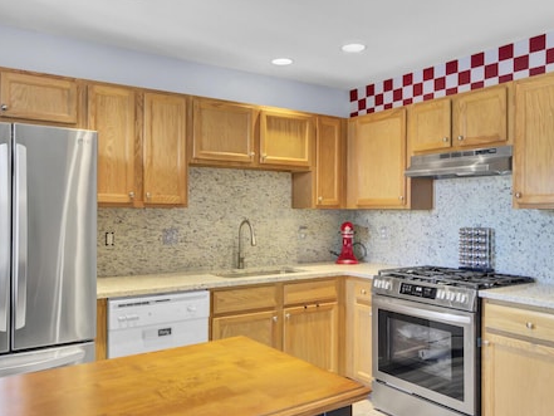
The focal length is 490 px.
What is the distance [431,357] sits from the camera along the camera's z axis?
3011 mm

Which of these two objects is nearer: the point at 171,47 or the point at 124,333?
the point at 124,333

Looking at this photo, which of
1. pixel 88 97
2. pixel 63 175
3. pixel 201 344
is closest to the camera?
pixel 201 344

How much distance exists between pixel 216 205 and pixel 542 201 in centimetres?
226

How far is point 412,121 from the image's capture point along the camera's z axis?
11.9 ft

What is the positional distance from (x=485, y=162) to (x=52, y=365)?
8.92ft

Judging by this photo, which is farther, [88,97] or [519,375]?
[88,97]

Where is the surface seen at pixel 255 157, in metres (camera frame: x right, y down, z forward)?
(-0.16, -0.38, 3.72)

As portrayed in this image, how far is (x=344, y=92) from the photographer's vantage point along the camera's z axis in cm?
453

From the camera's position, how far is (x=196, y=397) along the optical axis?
1.23 metres

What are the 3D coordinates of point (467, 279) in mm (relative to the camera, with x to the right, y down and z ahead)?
(1188, 446, 3024)

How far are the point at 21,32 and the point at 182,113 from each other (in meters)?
1.07

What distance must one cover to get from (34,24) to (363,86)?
8.66ft

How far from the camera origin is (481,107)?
3142mm

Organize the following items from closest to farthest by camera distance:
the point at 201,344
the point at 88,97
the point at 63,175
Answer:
1. the point at 201,344
2. the point at 63,175
3. the point at 88,97

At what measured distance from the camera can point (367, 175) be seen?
399cm

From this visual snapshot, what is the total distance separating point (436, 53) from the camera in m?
3.46

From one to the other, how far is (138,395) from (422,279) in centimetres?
227

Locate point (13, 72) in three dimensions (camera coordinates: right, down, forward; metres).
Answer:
(-1.50, -0.77, 2.80)

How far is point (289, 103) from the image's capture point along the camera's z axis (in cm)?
417

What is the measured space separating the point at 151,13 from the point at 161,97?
0.62 meters

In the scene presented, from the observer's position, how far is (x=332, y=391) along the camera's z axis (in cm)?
126
